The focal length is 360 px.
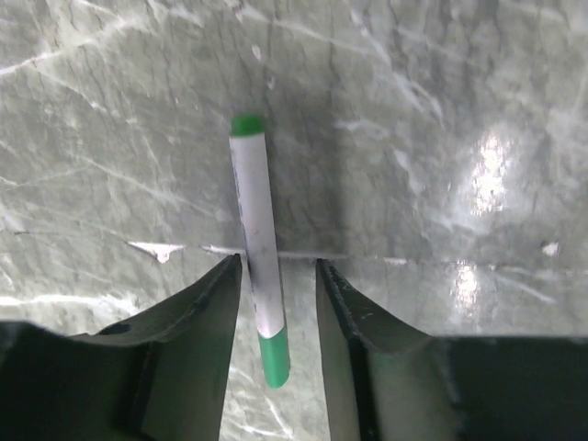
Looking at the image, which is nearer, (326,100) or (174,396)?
(174,396)

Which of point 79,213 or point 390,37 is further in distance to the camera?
point 79,213

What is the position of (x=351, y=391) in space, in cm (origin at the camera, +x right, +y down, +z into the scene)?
(1.0, 3.0, 6.3)

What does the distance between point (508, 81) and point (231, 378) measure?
0.18 metres

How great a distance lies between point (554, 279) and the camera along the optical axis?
0.449ft

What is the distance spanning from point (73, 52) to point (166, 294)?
109 mm

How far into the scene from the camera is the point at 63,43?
0.14 metres

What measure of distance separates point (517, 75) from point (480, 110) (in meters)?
0.01

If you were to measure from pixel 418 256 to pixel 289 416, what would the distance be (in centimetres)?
11.1

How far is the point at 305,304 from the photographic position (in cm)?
16.1

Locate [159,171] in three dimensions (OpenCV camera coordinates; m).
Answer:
(-0.056, -0.022, 0.150)

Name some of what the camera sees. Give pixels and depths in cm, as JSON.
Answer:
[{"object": "green cap", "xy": [273, 360], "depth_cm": 15.6}]

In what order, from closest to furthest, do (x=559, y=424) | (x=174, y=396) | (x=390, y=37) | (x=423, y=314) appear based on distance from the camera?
(x=559, y=424)
(x=174, y=396)
(x=390, y=37)
(x=423, y=314)

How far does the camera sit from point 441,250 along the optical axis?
0.14 metres

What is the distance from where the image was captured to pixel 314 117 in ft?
0.43

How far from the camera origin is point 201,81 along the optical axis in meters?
0.13

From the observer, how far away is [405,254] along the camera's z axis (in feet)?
0.47

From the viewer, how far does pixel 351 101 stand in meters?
0.13
